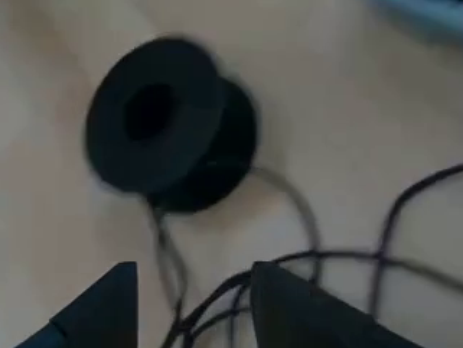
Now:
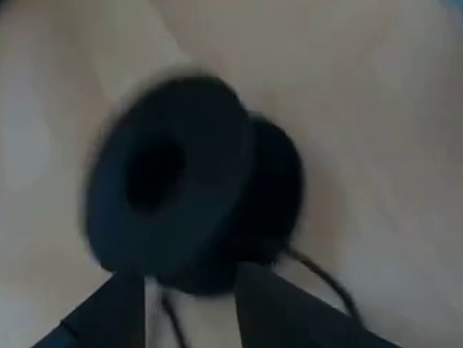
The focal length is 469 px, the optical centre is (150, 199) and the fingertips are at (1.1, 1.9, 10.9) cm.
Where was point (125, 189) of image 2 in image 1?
[124, 123]
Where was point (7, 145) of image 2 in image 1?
out of view
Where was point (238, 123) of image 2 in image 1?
[211, 74]
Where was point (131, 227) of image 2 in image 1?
[130, 154]
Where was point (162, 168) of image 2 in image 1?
[151, 108]
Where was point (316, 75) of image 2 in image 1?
[261, 40]
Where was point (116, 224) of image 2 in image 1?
[116, 152]
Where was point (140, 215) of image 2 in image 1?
[137, 145]
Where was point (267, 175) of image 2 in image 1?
[234, 117]
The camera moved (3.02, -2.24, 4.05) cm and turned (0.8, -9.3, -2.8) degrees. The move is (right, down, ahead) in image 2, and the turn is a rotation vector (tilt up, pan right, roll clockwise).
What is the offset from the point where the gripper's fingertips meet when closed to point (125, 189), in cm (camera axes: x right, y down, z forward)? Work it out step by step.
Match in image 1: (124, 123)
Lens distortion: small
Without the rotation = (124, 123) rotated by (-0.8, 9.3, 2.8) degrees = (204, 130)
Shift in x = 204 - 125 = 79 px
Pixels from centre = 204 - 150 = 54 px
Depth = (focal length × move right - pixels from centre × move ahead) / shift = (469 × 3.02 - 54 × 4.05) / 79 = (1416.38 - 218.7) / 79 = 1197.68 / 79 = 15.2 cm
Right of the camera = (x - centre x) × depth / focal length = (125 - 150) × 15.2 / 469 = -0.8 cm
Down from the camera = (y - centre y) × depth / focal length = (189 - 199) × 15.2 / 469 = -0.3 cm
Offset = (right, down, depth) - fingertips = (-0.8, -0.3, 15.2) - (1.1, 1.9, 10.9) = (-1.9, -2.2, 4.3) cm
Between the fingers? no
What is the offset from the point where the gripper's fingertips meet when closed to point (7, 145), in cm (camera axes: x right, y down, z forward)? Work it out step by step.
Match in image 1: out of view, so can't triangulate
Estimated depth ≈ 29.0 cm
Right of the camera = (x - centre x) × depth / focal length = (7 - 150) × 29.0 / 469 = -8.8 cm
Down from the camera = (y - centre y) × depth / focal length = (145 - 199) × 29.0 / 469 = -3.3 cm
Offset = (right, down, depth) - fingertips = (-8.8, -3.3, 29.0) - (1.1, 1.9, 10.9) = (-9.9, -5.2, 18.1) cm
Between the fingers? no
